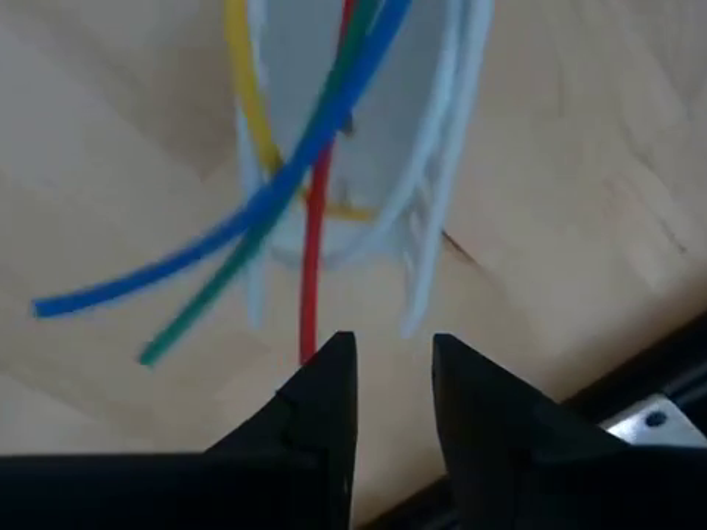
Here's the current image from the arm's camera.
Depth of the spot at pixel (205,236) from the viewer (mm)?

180 mm.

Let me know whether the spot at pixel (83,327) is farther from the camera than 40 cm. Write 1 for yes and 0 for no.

0

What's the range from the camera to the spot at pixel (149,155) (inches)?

6.4 in.

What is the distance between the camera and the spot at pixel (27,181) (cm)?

16.2 cm.

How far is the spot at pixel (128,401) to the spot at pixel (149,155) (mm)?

125 mm.

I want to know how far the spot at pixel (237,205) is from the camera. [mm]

176 mm.

